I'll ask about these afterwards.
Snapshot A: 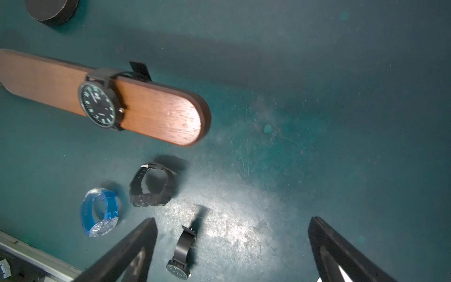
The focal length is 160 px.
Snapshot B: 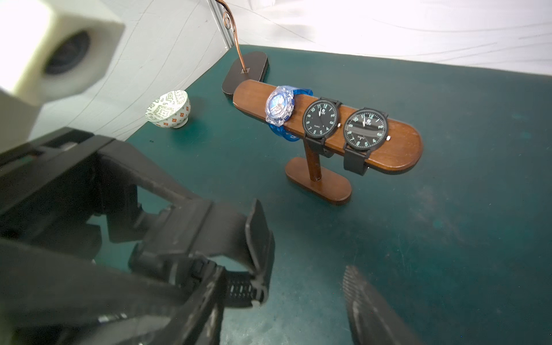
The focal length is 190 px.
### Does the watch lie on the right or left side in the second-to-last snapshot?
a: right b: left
b

